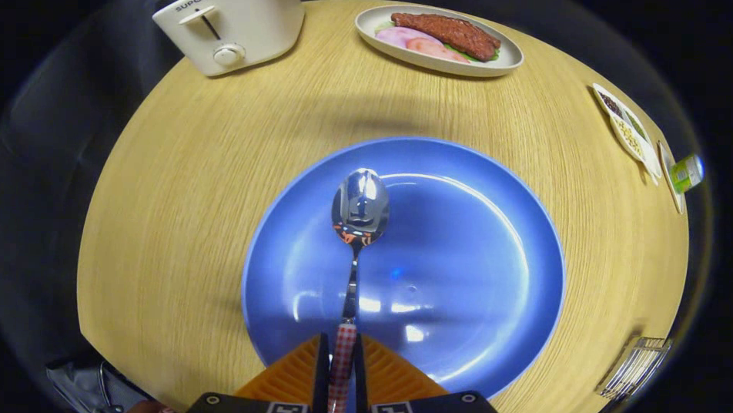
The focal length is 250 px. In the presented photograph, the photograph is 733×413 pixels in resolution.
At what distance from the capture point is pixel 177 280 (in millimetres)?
166

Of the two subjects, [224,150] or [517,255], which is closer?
[517,255]

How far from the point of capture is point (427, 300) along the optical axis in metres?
0.15

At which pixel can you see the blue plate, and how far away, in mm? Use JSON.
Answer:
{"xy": [460, 256], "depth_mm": 158}

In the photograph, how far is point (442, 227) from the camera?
0.16 meters

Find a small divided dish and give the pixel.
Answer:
(630, 132)

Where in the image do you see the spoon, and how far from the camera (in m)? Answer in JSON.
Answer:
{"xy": [355, 256], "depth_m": 0.156}

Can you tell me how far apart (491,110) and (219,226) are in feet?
0.89

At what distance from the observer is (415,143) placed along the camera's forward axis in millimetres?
159

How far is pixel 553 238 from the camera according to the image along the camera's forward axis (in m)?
0.13

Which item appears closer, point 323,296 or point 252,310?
point 252,310

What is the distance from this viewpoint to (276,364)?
3.54 inches

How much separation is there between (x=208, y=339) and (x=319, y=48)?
1.217ft

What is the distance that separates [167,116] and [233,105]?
0.11 meters

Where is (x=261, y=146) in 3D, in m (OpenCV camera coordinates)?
(-0.089, -0.061, 0.200)

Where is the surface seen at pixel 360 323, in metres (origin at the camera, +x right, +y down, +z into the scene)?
(-0.002, 0.087, 0.149)

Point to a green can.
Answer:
[687,173]

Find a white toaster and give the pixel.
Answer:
(232, 21)

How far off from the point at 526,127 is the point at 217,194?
29.2 centimetres

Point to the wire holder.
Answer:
(634, 365)

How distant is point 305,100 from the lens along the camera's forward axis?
0.21m

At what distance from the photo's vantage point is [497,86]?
0.22 metres

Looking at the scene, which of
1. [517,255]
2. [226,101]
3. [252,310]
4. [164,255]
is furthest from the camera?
[226,101]
